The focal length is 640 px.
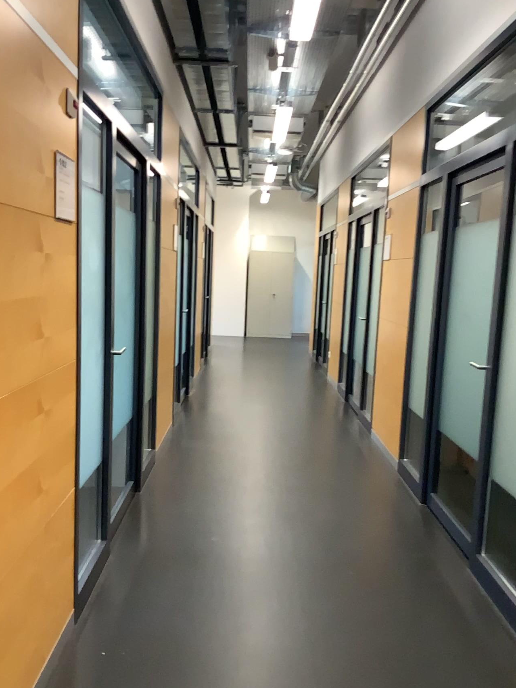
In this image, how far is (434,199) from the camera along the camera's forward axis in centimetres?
412

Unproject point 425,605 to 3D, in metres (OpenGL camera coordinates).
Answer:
(0.74, -1.14, -2.80)

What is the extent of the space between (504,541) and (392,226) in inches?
101

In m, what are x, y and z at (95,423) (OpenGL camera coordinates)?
(-0.73, -0.36, -2.89)

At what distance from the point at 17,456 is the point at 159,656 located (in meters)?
1.02

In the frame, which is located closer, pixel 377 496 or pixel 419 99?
pixel 377 496

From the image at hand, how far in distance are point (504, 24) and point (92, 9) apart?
74.5 inches

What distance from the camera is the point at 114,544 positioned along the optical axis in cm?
327

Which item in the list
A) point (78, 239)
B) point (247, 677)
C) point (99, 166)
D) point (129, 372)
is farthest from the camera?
point (129, 372)

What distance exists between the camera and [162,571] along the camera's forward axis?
3.00m

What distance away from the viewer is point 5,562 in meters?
1.76

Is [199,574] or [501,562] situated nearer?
[199,574]

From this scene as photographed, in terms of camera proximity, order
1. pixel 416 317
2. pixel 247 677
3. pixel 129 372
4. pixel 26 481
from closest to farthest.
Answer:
pixel 26 481 → pixel 247 677 → pixel 129 372 → pixel 416 317

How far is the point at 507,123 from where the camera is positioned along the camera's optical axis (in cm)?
298

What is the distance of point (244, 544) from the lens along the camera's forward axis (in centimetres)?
333

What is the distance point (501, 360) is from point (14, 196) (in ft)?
7.27

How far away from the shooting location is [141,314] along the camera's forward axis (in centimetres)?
399

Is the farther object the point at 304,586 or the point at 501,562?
the point at 501,562

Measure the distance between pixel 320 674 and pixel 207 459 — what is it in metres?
2.55

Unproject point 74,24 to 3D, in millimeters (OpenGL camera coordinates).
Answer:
(-631, 1102, -2231)

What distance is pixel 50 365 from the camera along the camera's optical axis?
6.96 ft

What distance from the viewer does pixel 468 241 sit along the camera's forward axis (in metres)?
3.86

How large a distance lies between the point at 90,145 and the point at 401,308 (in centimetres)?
285
